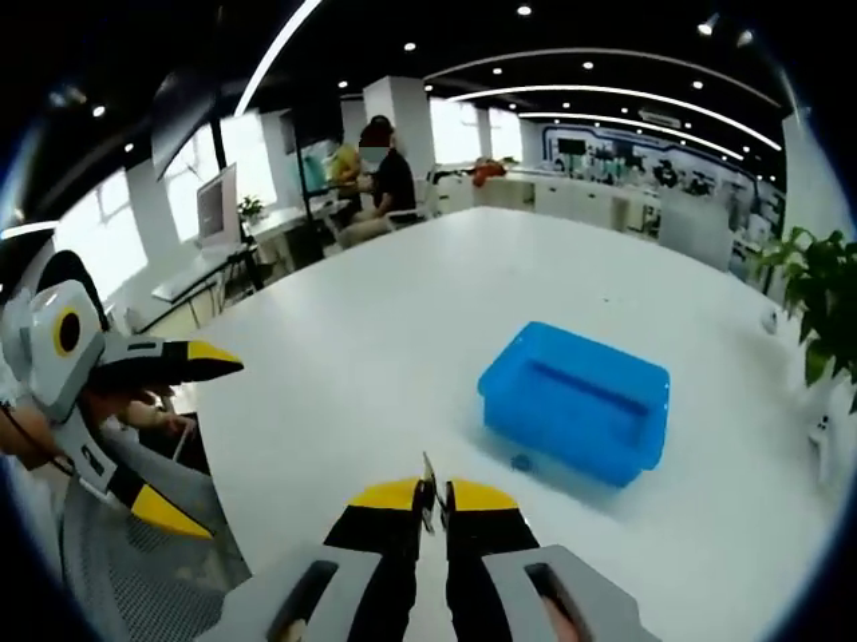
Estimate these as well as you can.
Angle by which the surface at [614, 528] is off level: 0°
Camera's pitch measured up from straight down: 57°
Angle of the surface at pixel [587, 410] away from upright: 89°
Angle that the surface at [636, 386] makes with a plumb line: 9°
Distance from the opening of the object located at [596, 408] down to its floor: 1.9 inches
